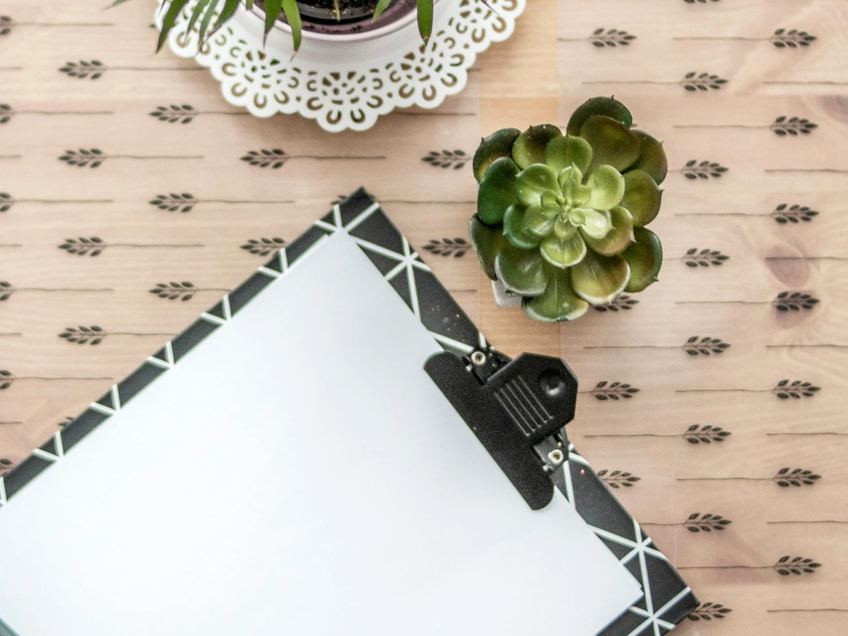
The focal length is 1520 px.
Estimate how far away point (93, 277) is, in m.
0.694
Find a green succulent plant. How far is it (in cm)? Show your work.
Location: (571, 209)
Edges: (528, 312), (617, 102)
Apparent size = √((617 - 528)² + (312 - 102)²) = 228 px
Real size ≈ 9.4 cm
Depth = focal length · real size / apparent size = 1520 · 9.4 / 228 = 62.7 cm
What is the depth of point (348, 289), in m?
0.688
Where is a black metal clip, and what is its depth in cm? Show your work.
Location: (512, 410)
Edges: (471, 354), (552, 497)
Apparent size = √((552 - 471)² + (497 - 354)²) = 164 px
Real size ≈ 7.2 cm
Depth = focal length · real size / apparent size = 1520 · 7.2 / 164 = 66.7 cm
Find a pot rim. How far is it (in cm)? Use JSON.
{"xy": [389, 12], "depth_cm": 63.4}
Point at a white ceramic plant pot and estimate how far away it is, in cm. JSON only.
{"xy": [362, 29], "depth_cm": 63.1}
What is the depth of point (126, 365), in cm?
69.1
